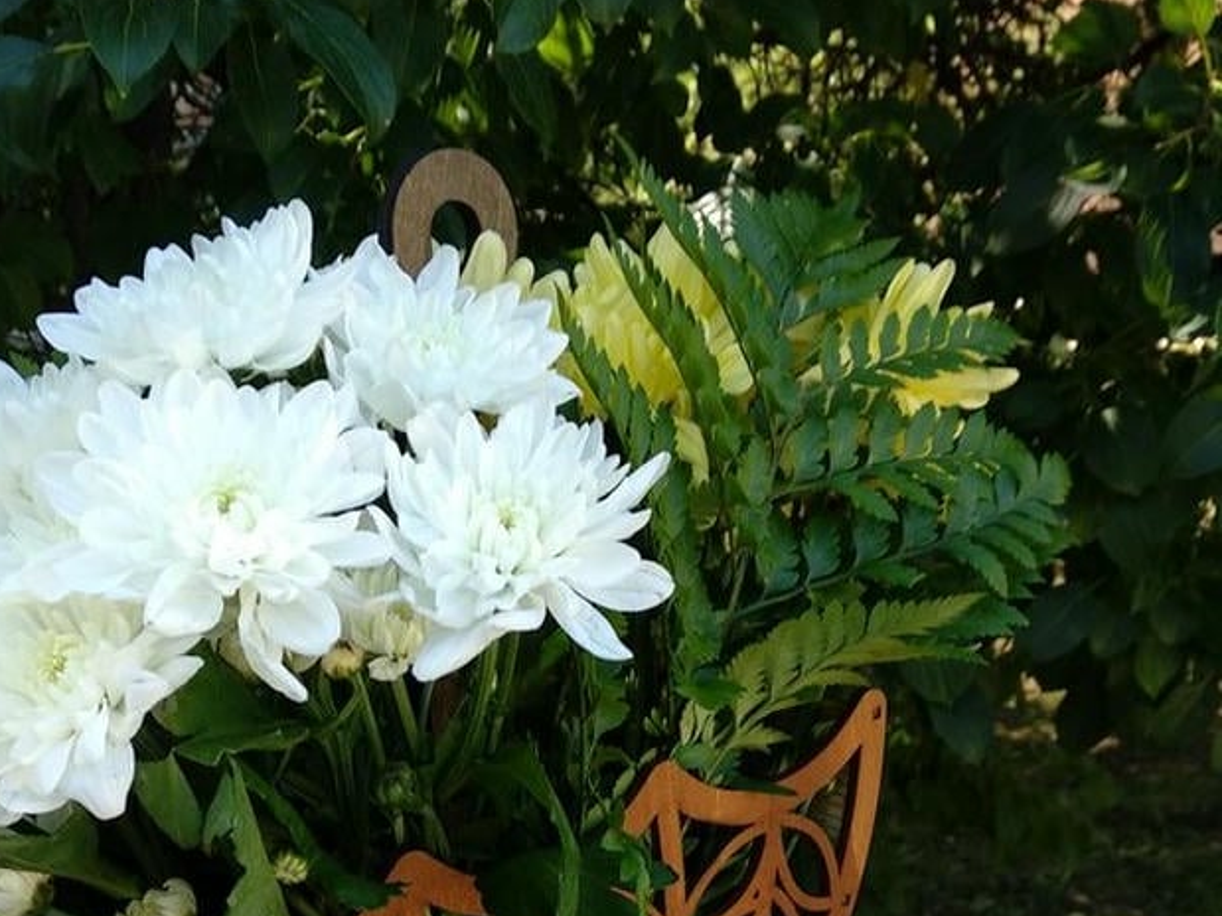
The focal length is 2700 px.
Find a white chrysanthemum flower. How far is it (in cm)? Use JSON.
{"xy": [224, 514], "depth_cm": 84.5}
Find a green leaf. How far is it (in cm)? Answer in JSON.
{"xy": [245, 893], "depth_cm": 88.7}
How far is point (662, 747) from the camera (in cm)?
98.9
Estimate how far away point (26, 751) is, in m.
0.84
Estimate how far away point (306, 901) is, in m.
0.94
